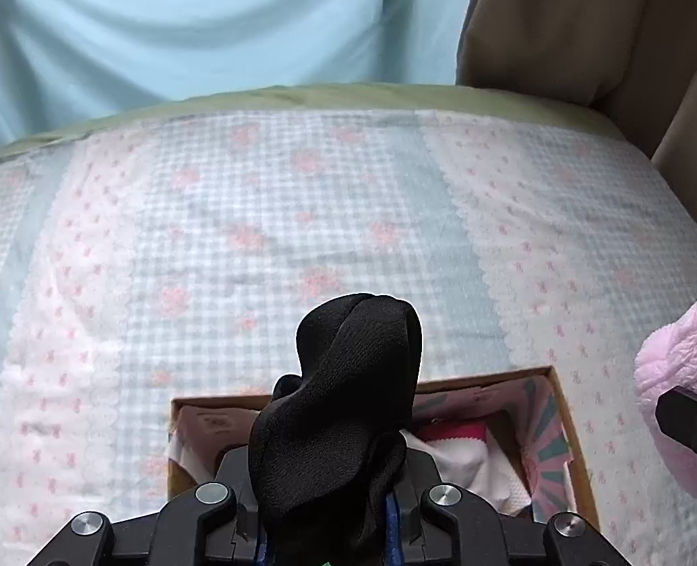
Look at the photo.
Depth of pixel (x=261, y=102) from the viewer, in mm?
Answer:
approx. 653 mm
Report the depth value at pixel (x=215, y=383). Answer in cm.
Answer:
approx. 37.6 cm
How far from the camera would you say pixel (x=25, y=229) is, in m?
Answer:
approx. 0.468 m
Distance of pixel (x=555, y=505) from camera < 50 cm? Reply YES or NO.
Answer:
YES
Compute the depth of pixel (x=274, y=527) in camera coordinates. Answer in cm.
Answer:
approx. 7.2 cm
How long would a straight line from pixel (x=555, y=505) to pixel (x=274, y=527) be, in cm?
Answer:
approx. 32.2 cm
